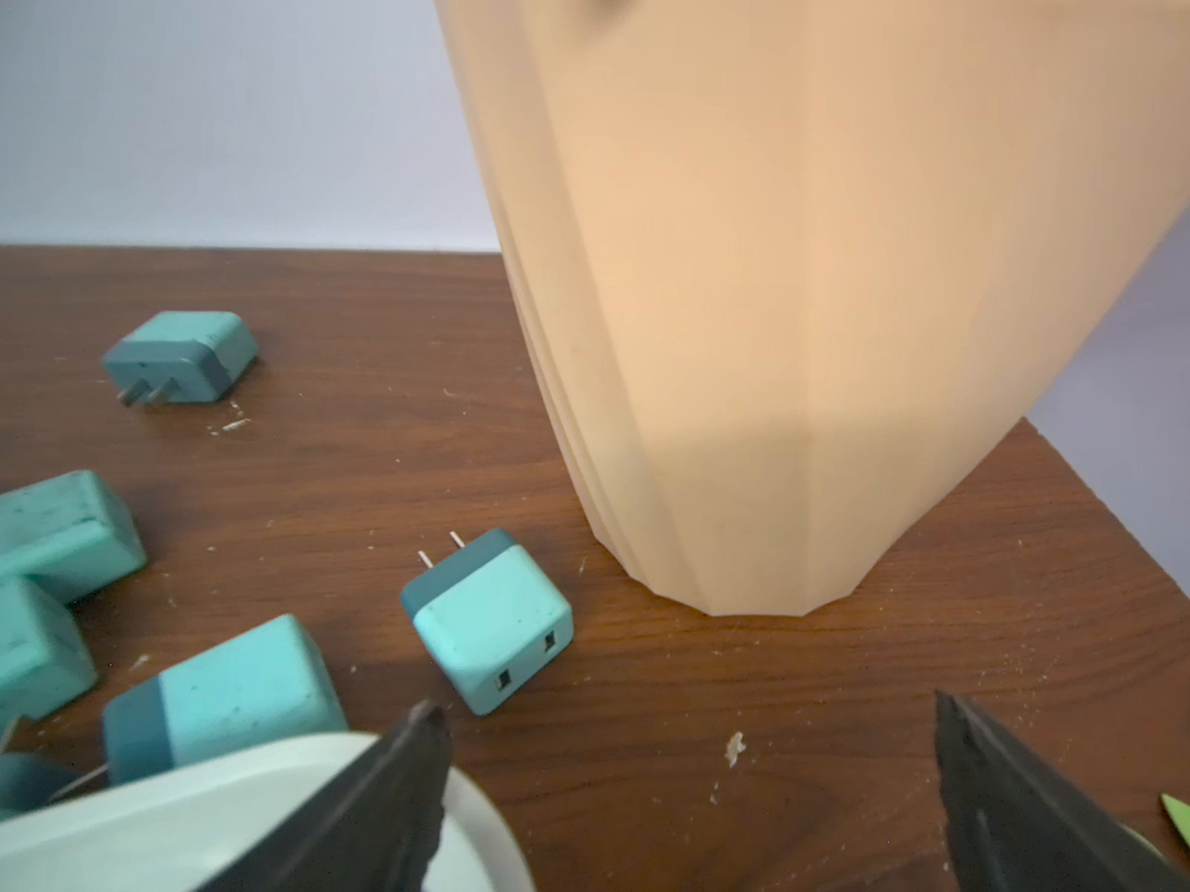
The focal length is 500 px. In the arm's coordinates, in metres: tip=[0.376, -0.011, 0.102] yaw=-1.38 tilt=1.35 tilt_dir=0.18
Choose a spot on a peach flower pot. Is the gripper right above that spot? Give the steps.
Peach flower pot: pixel (828, 309)
Going straight down, the gripper lands at: (671, 870)
Error right in the image ≈ 0.025 m
Error up in the image ≈ 0.049 m
Image right, in the arm's axes = (cos(yaw), sin(yaw)) = (cos(-1.38), sin(-1.38)) = (0.190, -0.982)
Image up, in the arm's axes = (-sin(yaw), cos(yaw)) = (0.982, 0.190)
Move = error right · image right + error up · image up = 0.025 · (0.190, -0.982) + 0.049 · (0.982, 0.190) = (0.053, -0.015) m
New position = tip + move = (0.376, -0.011) + (0.053, -0.015) = (0.429, -0.026) m
Distance to move = √(0.053² + (-0.015)²) = 0.055 m
Lined up (within 0.02 m)? 0.055 ≥ 0.02, so no
